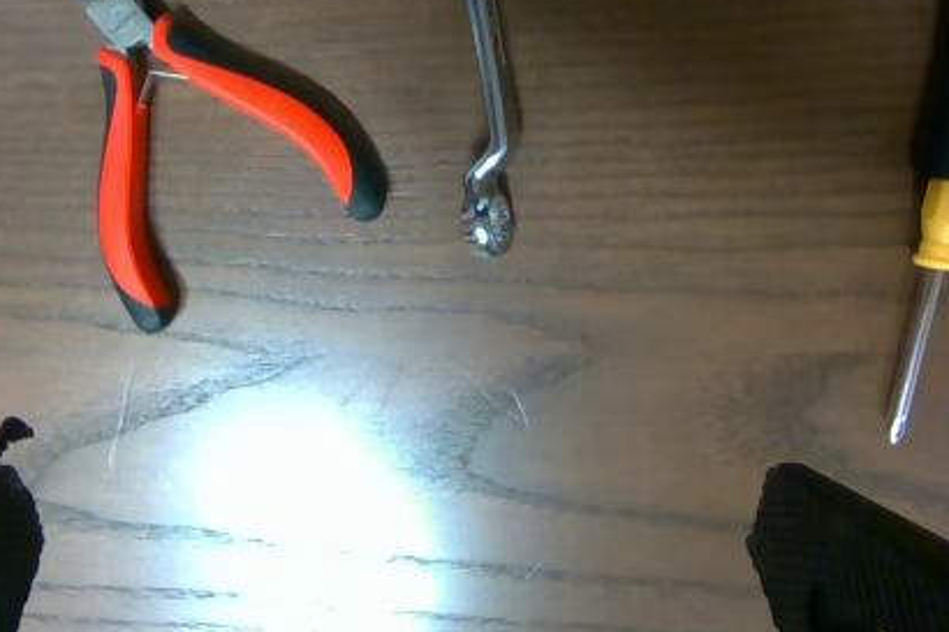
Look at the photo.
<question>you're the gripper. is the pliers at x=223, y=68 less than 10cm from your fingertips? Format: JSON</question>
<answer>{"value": false}</answer>
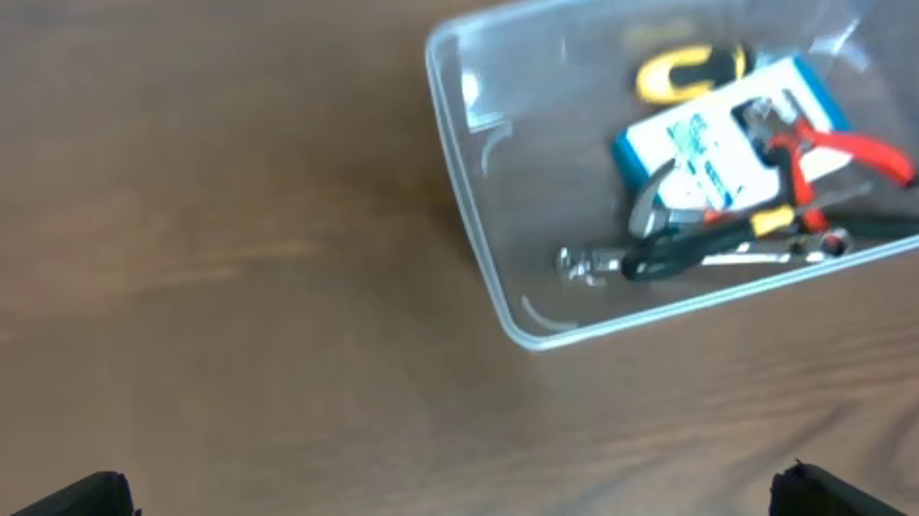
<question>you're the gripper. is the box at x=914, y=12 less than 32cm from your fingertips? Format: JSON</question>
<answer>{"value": false}</answer>
